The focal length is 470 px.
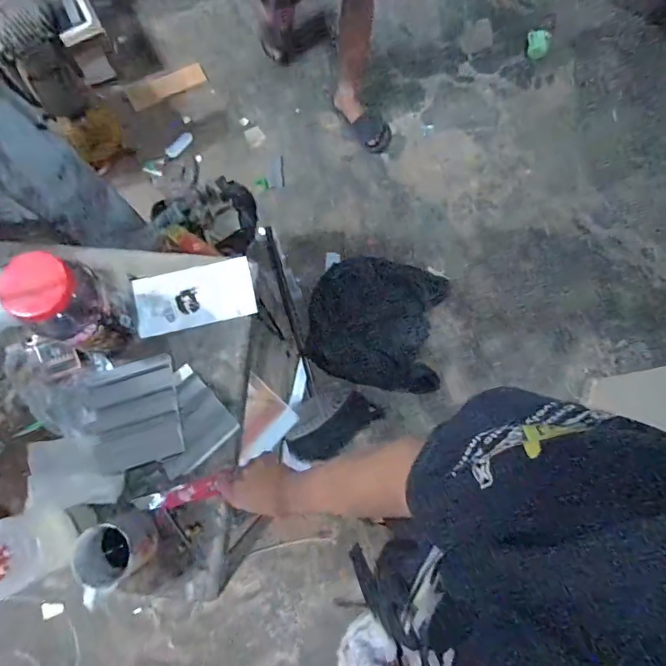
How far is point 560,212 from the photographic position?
5.115ft

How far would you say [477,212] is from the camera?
1522 mm

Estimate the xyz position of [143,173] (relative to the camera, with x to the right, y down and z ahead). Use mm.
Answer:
(-638, -541, 1556)

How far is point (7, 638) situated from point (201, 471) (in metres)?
1.07

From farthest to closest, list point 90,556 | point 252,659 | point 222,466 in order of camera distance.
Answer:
point 252,659 > point 222,466 > point 90,556

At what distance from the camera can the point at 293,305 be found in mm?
1471

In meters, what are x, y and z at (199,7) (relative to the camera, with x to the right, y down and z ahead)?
(-0.472, -1.150, 1.608)

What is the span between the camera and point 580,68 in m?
1.60

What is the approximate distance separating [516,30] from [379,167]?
2.362ft

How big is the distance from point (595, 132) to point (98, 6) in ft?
6.08

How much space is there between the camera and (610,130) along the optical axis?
1.58 m

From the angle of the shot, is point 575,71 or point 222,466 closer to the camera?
point 222,466

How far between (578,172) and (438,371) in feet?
2.98

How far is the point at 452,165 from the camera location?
5.118 feet

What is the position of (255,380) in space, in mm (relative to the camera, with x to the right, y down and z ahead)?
(-157, 95, 946)

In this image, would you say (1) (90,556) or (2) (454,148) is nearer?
(1) (90,556)

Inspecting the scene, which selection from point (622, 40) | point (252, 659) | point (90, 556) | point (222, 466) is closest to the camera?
point (90, 556)

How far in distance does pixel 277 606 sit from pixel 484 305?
3.491 feet

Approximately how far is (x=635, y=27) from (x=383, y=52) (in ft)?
2.65

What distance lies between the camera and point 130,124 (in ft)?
5.36

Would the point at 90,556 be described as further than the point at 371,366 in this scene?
No

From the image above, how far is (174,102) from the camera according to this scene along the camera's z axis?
1631mm

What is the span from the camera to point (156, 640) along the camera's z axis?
1315 millimetres
